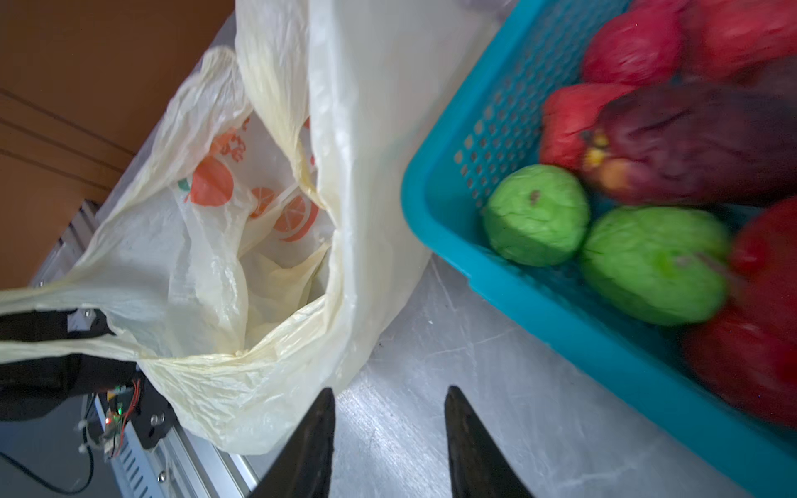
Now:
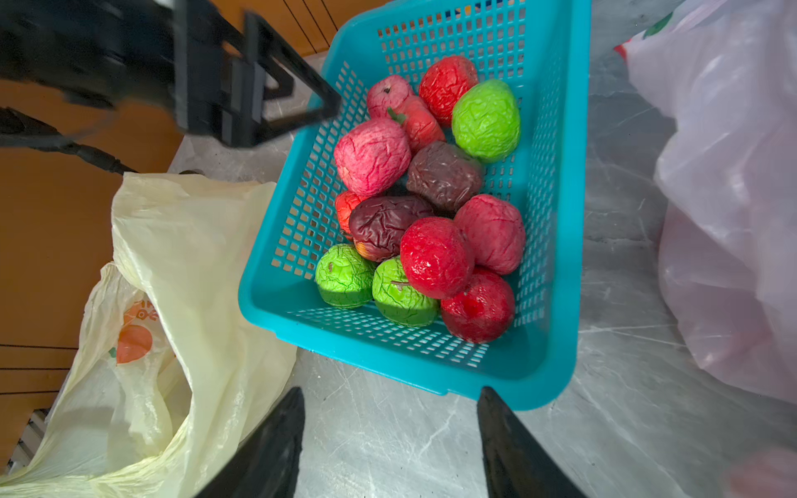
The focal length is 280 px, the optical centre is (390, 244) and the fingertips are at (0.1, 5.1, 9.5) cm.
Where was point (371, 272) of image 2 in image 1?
[589, 226]
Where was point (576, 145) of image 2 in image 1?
out of view
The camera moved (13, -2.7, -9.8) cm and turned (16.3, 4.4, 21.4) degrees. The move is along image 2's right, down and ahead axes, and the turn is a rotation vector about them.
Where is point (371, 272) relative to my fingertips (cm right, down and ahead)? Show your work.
In image 1: (589, 226)
Lens distortion: small
Corrected for the turn = (589, 226) rotated by (-16.3, -4.4, -21.4) degrees = (552, 239)
Shift in x = 552 − 371 = 181 px
Pixels from centre = 552 − 390 = 162 px
Depth = (focal length × move right − pixels from centre × move ahead) / shift = (280 × 13 − 162 × (-9.8)) / 181 = (3640 − (-1587.6)) / 181 = 5227.6 / 181 = 28.9 cm
Right of the camera ≈ -2.0 cm
Down from the camera ≈ 2.6 cm
Offset = (right, down, depth) − fingertips = (-2.0, 2.6, 28.9) − (0.1, 5.1, 9.5) = (-2.1, -2.5, 19.4) cm
Is that point where the fingertips would close? no
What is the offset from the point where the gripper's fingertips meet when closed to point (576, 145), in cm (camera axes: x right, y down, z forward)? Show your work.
In image 1: out of view, so can't triangulate
Depth ≈ 18.3 cm
Right of the camera ≈ 12.2 cm
Down from the camera ≈ -6.1 cm
Offset = (right, down, depth) − fingertips = (12.2, -6.1, 18.3) − (0.1, 5.1, 9.5) = (12.1, -11.2, 8.8) cm
Is that point where the fingertips would close? no
